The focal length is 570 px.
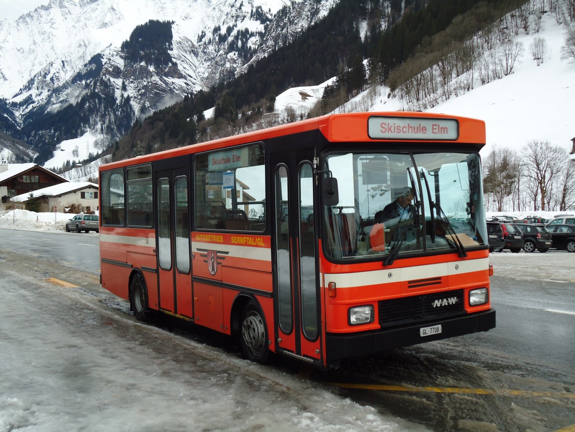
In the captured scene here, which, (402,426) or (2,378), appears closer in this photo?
(402,426)

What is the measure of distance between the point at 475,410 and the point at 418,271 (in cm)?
144

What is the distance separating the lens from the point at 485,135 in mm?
6547

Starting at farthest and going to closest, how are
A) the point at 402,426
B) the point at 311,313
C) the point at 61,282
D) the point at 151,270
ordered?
the point at 61,282 → the point at 151,270 → the point at 311,313 → the point at 402,426

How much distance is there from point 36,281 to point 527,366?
42.7 feet

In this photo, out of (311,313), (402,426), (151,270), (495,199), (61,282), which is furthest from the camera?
(495,199)

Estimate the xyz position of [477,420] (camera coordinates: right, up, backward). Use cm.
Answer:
(166, -178, -496)

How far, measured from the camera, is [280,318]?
6.38 metres

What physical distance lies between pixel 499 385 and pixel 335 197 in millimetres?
2639

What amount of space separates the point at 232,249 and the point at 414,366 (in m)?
2.63

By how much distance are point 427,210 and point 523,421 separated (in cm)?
219

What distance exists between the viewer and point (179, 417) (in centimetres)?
521

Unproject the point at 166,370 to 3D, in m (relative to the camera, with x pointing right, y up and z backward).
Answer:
(-1.45, -1.85, -6.83)

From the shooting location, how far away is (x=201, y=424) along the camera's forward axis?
5.04 metres

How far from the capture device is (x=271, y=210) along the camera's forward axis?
6.48 metres

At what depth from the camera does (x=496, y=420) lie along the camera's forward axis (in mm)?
4945

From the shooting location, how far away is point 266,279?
658 centimetres

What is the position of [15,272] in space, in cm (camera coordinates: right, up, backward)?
(-830, -173, -1734)

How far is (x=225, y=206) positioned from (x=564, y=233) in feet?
79.3

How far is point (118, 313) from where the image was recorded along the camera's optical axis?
10891 millimetres

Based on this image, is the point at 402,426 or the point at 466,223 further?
the point at 466,223

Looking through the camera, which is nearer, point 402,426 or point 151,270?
point 402,426

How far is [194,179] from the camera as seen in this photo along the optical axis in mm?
8156
